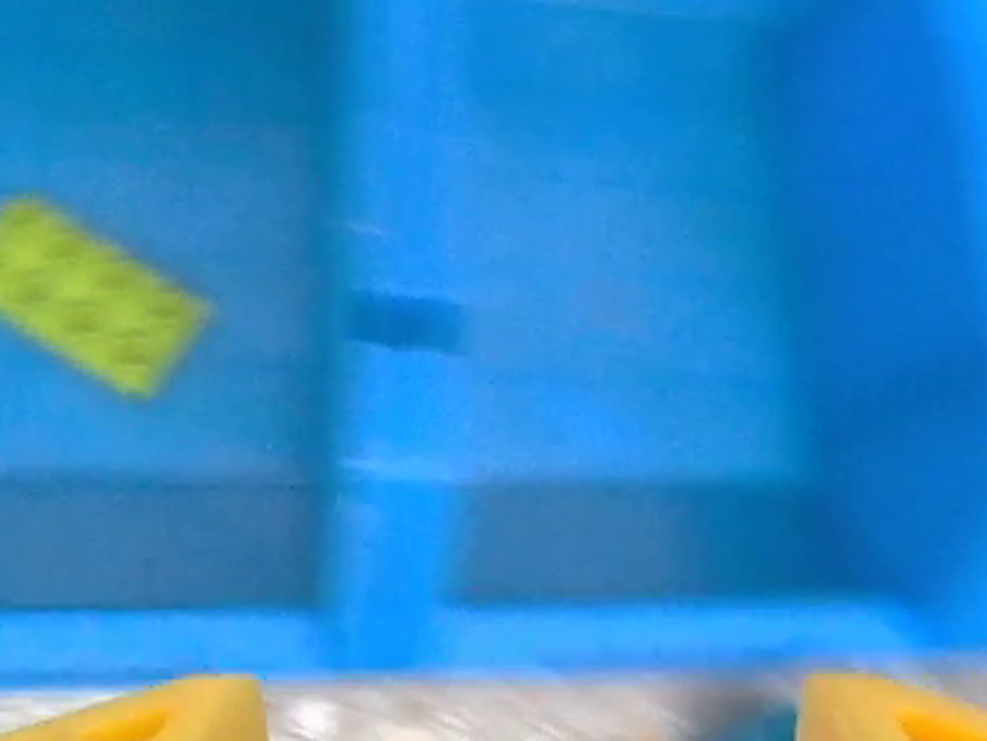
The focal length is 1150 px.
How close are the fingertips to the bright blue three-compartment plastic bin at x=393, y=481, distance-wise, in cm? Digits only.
13.4
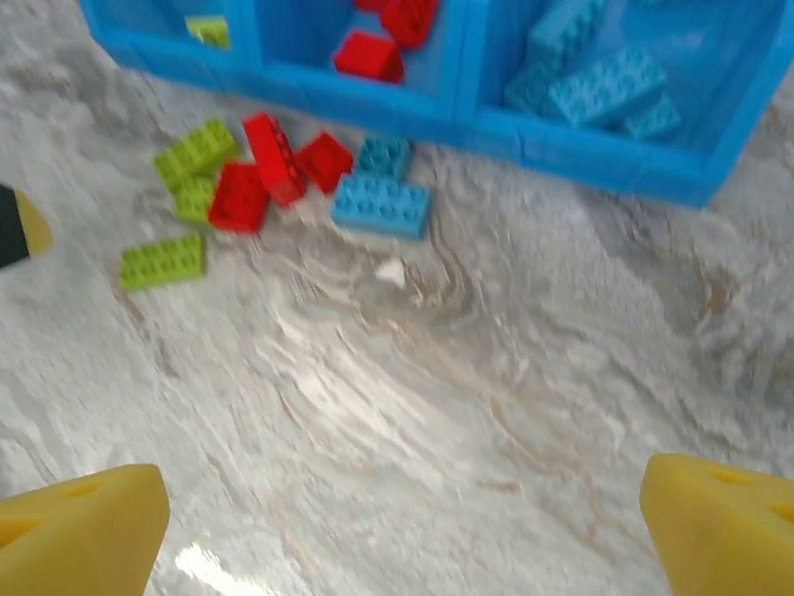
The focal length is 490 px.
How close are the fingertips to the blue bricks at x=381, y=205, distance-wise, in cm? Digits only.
24.8
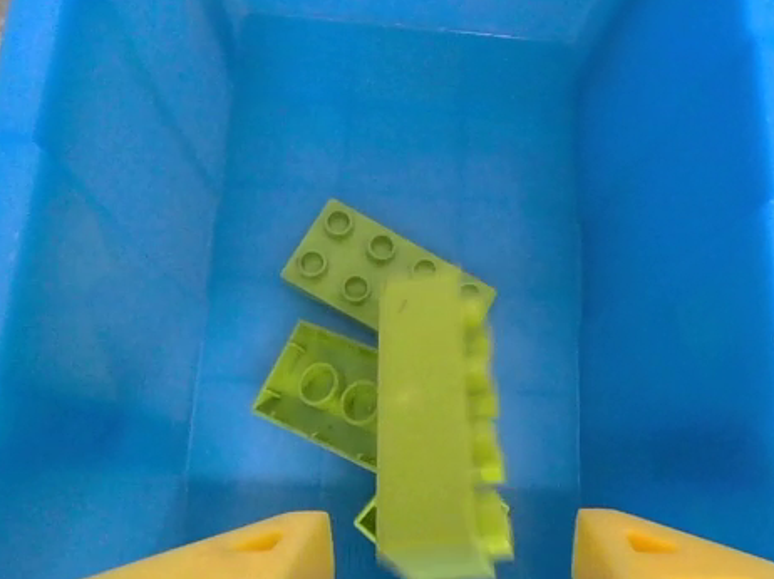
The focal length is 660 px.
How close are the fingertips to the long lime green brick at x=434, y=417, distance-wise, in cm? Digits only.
7.3
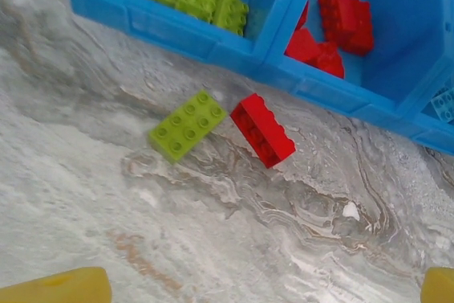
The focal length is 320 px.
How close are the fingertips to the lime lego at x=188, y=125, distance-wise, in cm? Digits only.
19.5
